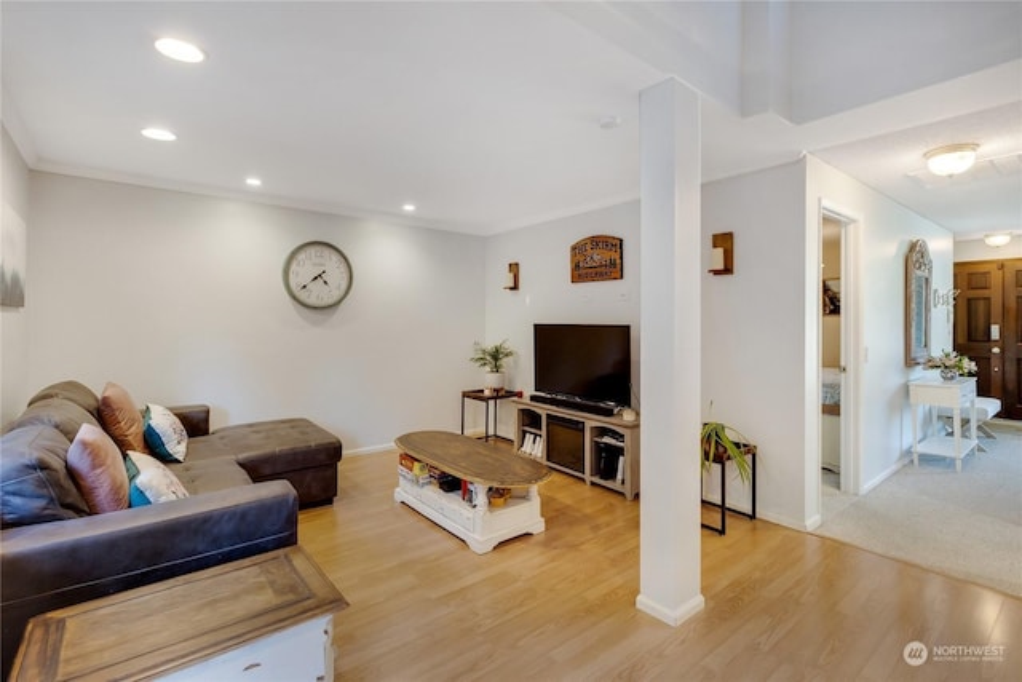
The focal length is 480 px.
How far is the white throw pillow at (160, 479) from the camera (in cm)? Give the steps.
Edges: (128, 493), (189, 494)
Real span ≈ 24.9 cm
Span in pixels = sqrt((189 - 128)^2 + (494 - 493)^2) = 61 px
Distance = focal length * real span / span in pixels = 480 * 24.9 / 61 = 195.9 cm
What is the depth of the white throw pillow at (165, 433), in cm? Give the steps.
Edges: (165, 407), (165, 461)
Real span ≈ 33.0 cm
Span in pixels = 461 - 407 = 54 px
Distance = focal length * real span / span in pixels = 480 * 33.0 / 54 = 293.3 cm
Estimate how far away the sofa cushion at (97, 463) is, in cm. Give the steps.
Edges: (81, 424), (124, 509)
Real span ≈ 34.3 cm
Span in pixels = sqrt((124 - 81)^2 + (509 - 424)^2) = 95 px
Distance = focal length * real span / span in pixels = 480 * 34.3 / 95 = 173.3 cm
